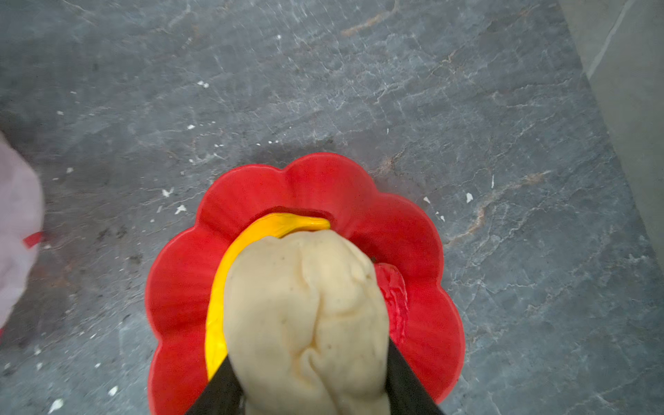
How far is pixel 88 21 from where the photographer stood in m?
0.294

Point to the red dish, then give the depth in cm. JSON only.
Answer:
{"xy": [323, 179], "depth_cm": 21.9}

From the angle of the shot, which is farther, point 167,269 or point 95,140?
point 95,140

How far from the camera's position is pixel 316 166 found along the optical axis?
0.699 feet

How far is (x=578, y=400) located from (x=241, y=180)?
14.73 inches

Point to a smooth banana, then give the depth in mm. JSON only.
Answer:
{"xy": [217, 304], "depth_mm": 188}

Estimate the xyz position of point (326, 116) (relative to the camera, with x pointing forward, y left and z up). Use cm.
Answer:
(27.3, -1.0, 10.0)

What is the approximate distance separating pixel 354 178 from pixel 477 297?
6.86 inches

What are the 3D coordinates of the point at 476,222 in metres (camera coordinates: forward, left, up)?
(0.253, -0.172, -0.015)

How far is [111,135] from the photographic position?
266 mm

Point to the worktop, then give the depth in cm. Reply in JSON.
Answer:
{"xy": [395, 90], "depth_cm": 28.1}

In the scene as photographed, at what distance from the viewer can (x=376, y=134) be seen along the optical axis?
270 mm

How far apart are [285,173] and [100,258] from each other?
214 mm

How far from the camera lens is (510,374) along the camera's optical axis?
0.740ft

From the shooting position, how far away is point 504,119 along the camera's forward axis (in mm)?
276

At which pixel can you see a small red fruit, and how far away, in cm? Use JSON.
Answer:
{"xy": [395, 290], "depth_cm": 17.9}

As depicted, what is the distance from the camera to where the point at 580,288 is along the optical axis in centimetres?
24.1

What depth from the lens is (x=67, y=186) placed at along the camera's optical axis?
25.5cm

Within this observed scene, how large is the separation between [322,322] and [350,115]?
0.249 meters

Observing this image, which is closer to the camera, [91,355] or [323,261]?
[323,261]

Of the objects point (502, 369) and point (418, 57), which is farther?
point (418, 57)
